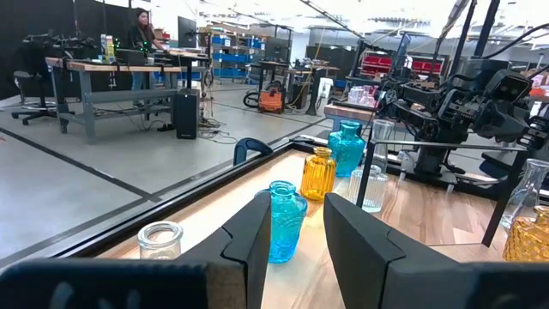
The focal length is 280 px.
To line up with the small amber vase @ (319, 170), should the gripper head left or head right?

right

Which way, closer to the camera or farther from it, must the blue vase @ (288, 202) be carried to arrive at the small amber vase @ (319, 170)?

farther

